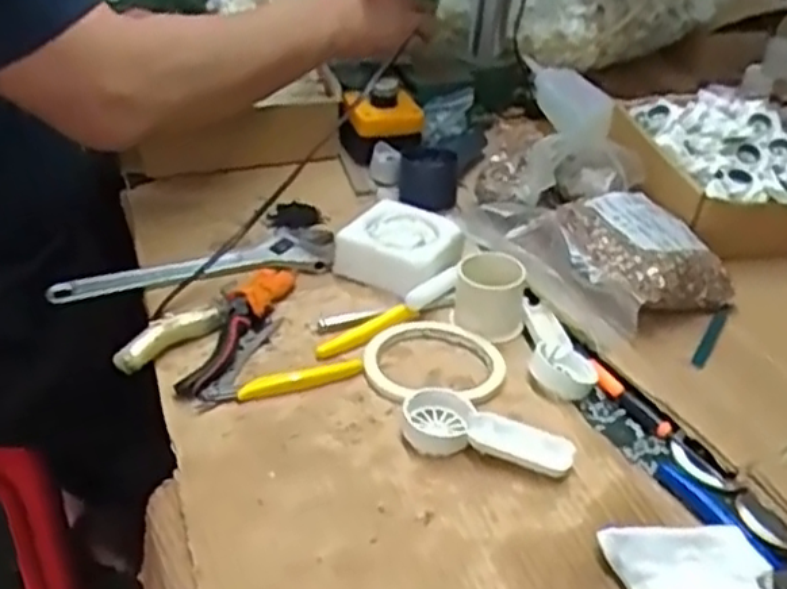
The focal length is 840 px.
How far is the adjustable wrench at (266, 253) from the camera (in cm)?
70.2
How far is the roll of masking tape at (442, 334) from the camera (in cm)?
62.5
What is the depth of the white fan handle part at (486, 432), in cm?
55.8
